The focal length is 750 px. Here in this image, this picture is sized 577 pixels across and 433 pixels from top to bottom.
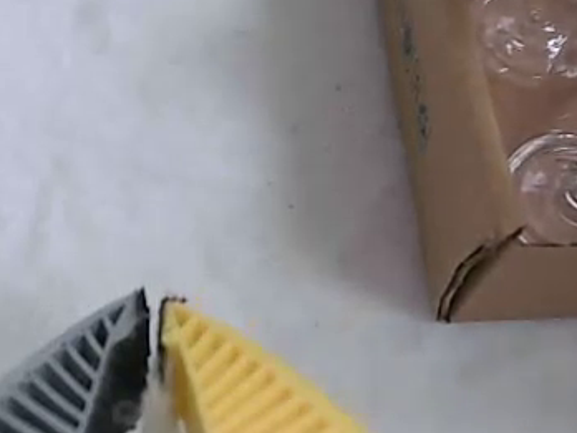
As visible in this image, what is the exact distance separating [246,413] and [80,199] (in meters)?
0.10

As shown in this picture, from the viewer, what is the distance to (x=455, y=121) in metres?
0.15

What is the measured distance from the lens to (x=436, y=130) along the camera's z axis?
0.539ft

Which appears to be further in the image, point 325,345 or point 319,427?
point 325,345

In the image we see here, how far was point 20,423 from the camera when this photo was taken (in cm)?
9.7

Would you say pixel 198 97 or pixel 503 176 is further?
pixel 198 97

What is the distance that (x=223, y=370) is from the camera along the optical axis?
0.12 m

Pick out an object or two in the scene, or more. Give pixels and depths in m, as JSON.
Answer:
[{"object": "box", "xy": [412, 75], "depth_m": 0.181}]

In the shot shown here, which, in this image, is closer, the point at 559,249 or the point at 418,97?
the point at 559,249

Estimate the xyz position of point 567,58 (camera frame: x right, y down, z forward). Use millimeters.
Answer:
(73, -42, 207)

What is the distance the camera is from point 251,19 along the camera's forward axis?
0.681 feet

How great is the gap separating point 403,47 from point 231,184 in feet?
0.18

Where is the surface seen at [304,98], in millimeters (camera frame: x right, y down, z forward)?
(4, -31, 197)

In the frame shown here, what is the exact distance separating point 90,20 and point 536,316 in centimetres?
13.8

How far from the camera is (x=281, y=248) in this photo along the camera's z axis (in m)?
0.18

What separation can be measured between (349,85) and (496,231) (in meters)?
0.07

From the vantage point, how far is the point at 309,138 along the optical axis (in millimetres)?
193

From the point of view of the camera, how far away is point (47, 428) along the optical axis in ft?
0.33
